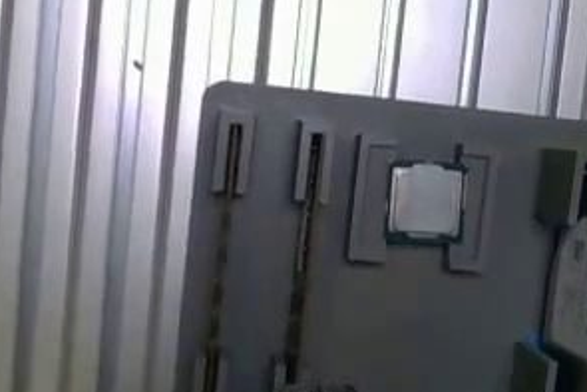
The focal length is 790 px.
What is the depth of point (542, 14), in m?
0.371
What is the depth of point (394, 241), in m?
0.366
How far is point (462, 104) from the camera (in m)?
0.372
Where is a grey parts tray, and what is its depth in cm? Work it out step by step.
Pixel: (410, 291)
Endpoints: (188, 260), (545, 296)
Apparent size = sqrt((545 - 188)**2 + (296 - 260)**2) = 359 px
Real size ~ 17.0 cm
Depth = focal length * real size / apparent size = 790 * 17.0 / 359 = 37.4 cm
